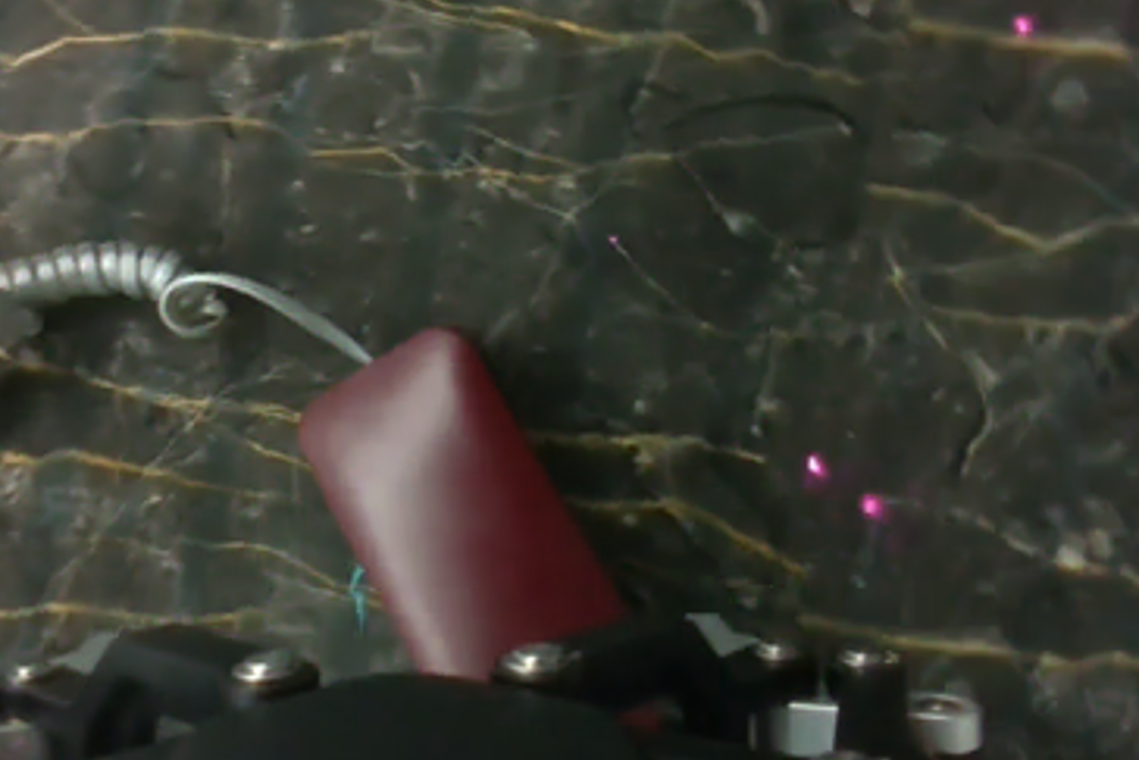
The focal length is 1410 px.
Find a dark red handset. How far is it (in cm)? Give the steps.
Location: (464, 536)
Edges: (360, 565), (538, 466)
Apparent size = √((538 - 360)² + (565 - 466)²) = 204 px
True size ≈ 4.6 cm
Distance from the camera = focal length · true size / apparent size = 1410 · 4.6 / 204 = 31.8 cm
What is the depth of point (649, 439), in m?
0.341
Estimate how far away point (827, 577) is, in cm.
33.8
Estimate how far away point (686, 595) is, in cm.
34.1
